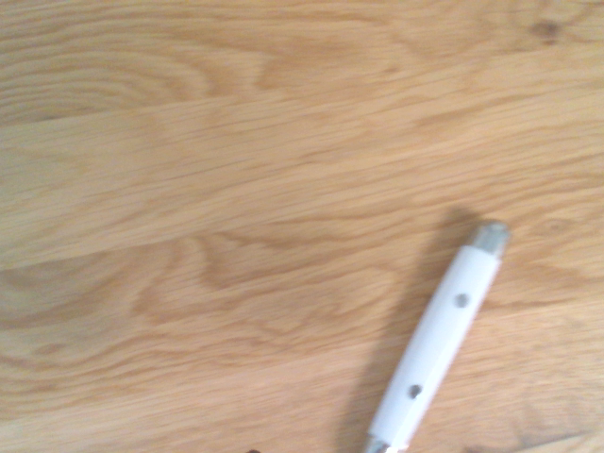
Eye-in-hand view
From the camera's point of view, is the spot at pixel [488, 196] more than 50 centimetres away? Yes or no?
no

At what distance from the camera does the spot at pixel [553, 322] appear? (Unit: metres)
0.215

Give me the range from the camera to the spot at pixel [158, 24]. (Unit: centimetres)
21.3

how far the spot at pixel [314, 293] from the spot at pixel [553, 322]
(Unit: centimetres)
9.0

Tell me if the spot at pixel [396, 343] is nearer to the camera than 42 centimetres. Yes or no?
yes

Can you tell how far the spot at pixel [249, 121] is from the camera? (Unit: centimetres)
21.3

